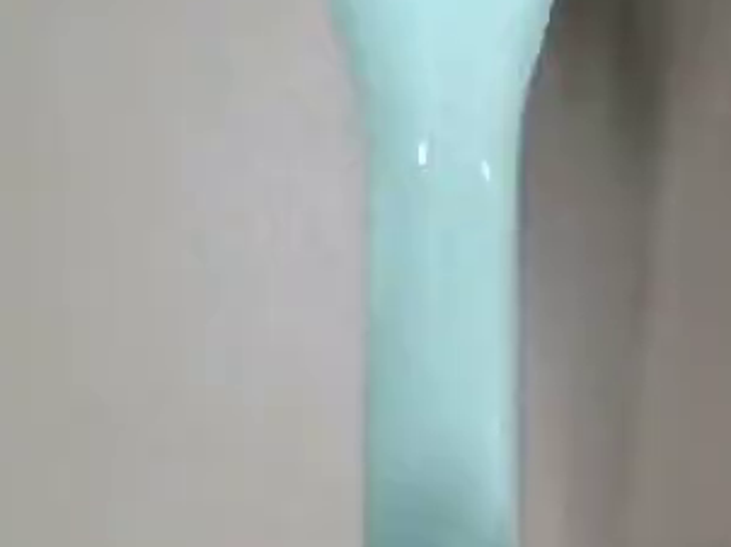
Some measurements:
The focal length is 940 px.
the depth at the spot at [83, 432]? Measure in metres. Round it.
Estimated at 0.33 m.
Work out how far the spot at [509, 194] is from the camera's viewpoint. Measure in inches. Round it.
Roughly 5 in.
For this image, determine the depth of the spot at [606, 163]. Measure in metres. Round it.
The spot at [606, 163] sits about 0.27 m away.
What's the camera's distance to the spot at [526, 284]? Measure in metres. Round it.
About 0.28 m.
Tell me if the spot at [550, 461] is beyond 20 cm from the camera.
yes
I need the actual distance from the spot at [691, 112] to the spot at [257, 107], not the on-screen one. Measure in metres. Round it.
The distance is about 0.12 m.
